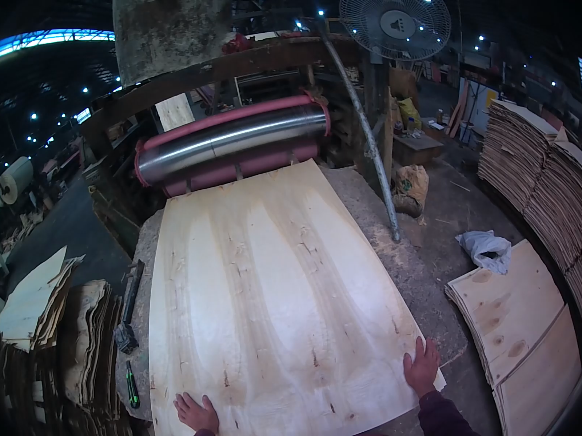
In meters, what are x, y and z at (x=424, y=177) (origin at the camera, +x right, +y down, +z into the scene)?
(1.166, -0.353, 1.676)

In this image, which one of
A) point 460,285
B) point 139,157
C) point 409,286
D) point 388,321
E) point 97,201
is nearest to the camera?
point 388,321

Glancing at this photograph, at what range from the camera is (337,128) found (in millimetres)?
1367

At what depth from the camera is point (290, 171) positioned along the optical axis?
1.207 metres

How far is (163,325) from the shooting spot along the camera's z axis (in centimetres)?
63.4

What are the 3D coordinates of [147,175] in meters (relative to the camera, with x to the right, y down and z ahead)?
(-0.801, -0.241, 1.051)

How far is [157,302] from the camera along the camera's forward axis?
2.287 ft

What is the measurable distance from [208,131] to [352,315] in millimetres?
1131

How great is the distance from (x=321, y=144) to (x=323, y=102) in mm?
419

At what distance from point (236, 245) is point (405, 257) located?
2.185ft

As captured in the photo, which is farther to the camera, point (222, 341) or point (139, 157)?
point (139, 157)

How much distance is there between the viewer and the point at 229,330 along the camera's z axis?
24.14 inches

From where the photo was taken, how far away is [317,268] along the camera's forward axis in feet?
2.456

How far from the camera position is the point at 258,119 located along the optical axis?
1.122 metres

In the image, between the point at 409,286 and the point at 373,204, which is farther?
the point at 373,204

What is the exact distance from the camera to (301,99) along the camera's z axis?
122.3cm

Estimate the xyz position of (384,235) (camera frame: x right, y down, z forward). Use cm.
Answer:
(38.4, 7.0, 85.7)

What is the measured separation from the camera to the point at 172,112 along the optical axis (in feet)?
12.919

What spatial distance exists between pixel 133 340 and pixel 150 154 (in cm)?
96.1

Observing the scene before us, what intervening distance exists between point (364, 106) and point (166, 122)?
14.471 feet

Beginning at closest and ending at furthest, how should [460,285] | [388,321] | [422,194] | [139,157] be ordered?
[388,321] < [139,157] < [460,285] < [422,194]

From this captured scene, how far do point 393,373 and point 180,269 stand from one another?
0.849 metres

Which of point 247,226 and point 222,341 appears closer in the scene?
point 222,341
